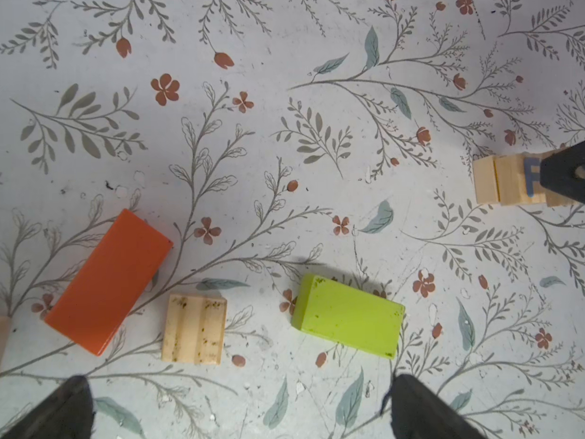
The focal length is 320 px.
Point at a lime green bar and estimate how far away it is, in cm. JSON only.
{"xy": [339, 312], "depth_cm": 17.7}
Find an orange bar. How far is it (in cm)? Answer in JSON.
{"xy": [107, 287], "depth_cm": 15.2}
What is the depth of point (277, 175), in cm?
19.3
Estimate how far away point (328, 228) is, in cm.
19.7
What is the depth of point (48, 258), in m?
0.161
